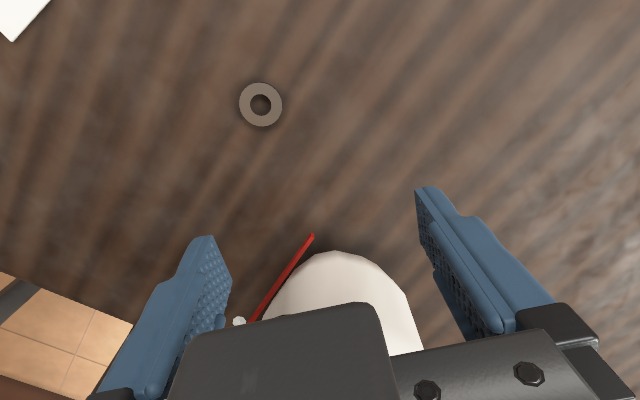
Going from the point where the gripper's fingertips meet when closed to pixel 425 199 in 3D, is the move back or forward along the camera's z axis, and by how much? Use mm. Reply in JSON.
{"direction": "back", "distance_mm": 19}

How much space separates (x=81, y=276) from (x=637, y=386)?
30.85 inches

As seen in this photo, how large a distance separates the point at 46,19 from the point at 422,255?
0.433 m

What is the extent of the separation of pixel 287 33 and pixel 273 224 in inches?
7.63

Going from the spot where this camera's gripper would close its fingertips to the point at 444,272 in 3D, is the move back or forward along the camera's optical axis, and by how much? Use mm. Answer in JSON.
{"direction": "back", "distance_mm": 32}

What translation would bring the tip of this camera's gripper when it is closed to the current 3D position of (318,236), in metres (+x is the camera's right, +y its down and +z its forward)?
(-0.001, 0.025, 0.235)

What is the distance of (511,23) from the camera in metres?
0.301

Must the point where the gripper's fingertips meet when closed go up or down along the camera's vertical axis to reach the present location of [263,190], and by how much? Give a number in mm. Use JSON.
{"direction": "up", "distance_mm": 27}

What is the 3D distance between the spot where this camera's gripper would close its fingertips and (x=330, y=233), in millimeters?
234

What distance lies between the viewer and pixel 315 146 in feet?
1.137

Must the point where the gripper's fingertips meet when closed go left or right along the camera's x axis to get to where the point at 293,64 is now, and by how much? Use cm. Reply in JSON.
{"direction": "left", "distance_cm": 2.3}

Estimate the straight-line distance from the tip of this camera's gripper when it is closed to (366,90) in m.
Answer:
0.210

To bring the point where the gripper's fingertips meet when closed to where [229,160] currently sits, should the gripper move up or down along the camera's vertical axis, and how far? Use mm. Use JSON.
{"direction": "up", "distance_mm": 58}

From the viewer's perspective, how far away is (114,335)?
1.477m

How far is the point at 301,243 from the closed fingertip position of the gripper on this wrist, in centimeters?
24.2

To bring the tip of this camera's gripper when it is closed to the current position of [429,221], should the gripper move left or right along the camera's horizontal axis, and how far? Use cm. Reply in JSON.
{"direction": "right", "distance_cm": 4.2}

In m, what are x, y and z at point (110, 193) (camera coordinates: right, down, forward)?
(-0.223, -0.007, 0.366)

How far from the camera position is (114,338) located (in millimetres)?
1484

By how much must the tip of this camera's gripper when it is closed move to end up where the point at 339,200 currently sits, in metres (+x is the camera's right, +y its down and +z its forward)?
(0.022, -0.017, 0.215)

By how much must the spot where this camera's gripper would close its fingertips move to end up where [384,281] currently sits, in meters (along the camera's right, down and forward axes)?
(0.063, 0.062, 0.175)
